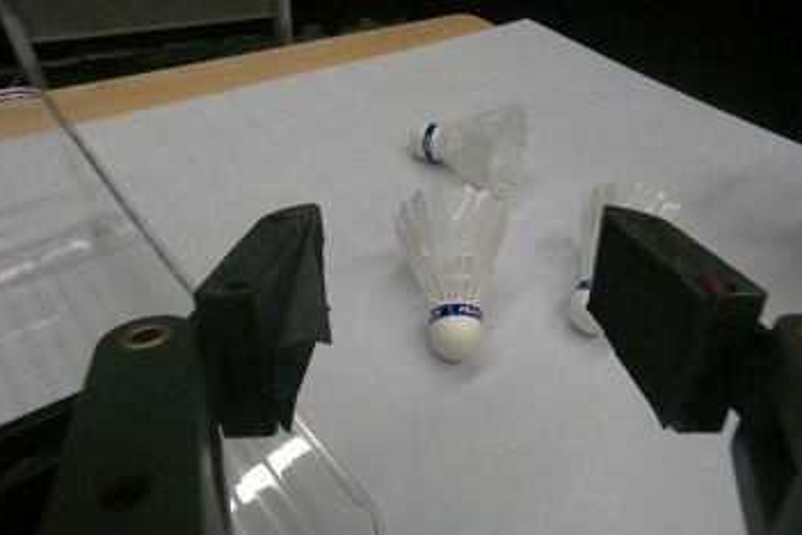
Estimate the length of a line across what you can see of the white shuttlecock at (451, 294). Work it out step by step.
True size ~ 8.1 cm
Edges: (451, 190), (451, 360)
Apparent size = 360 - 190 = 170 px
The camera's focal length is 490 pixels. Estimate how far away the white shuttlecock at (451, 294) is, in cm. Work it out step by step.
Depth = focal length * true size / apparent size = 490 * 8.1 / 170 = 23.3 cm
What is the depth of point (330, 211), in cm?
30.9
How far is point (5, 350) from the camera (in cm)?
21.3
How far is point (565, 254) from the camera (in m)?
0.308
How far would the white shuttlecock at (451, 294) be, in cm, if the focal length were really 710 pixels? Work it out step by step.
Depth = focal length * true size / apparent size = 710 * 8.1 / 170 = 33.8 cm
